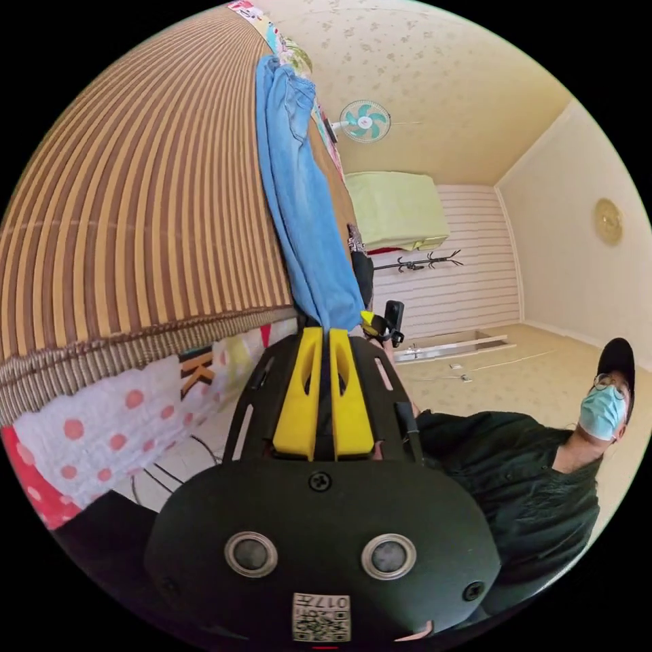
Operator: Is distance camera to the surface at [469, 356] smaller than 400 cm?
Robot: yes
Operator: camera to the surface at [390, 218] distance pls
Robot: 196 cm
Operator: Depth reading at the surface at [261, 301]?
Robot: 17 cm
